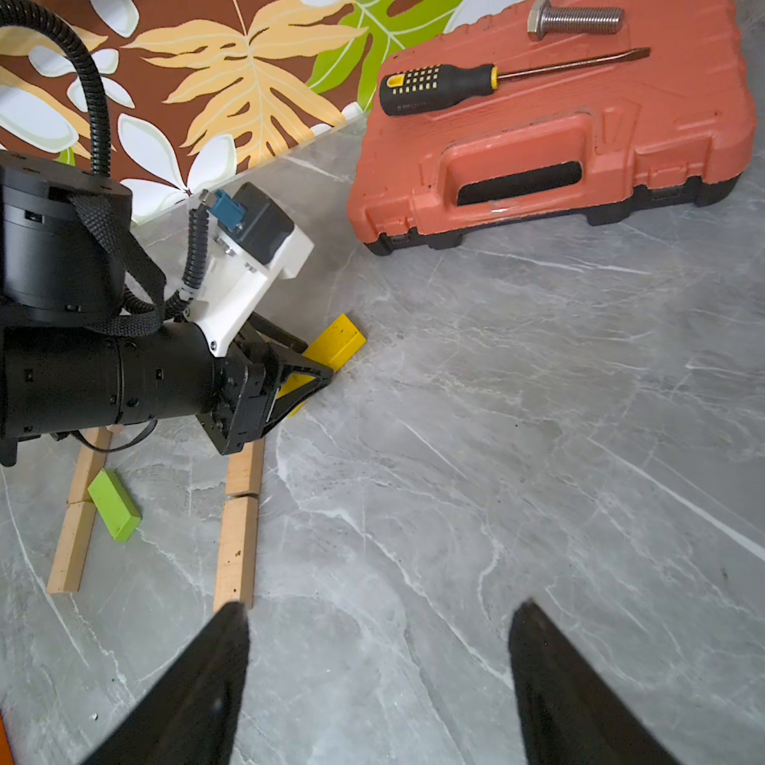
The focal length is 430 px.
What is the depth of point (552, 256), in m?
0.32
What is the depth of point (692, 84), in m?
0.26
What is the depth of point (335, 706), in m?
0.27
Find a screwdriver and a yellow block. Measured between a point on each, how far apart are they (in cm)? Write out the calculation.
Screwdriver: at (488, 76), depth ≈ 31.8 cm
Yellow block: at (336, 339), depth ≈ 36.1 cm
Offset across the image ≈ 21.2 cm
Depth offset = 36.1 - 31.8 = 4.3 cm
Distance = sqrt(offset across the image^2 + depth offset^2) = sqrt(21.2^2 + 4.3^2) = 21.6 cm
